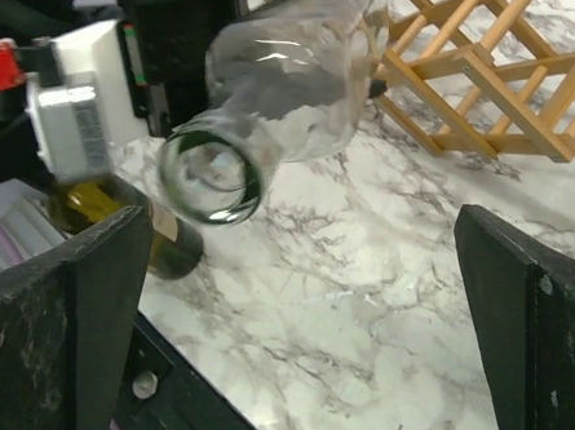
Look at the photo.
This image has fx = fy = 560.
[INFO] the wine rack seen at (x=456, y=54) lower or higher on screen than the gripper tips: higher
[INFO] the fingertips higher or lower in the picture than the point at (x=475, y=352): higher
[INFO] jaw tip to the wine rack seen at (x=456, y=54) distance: 32.1 cm
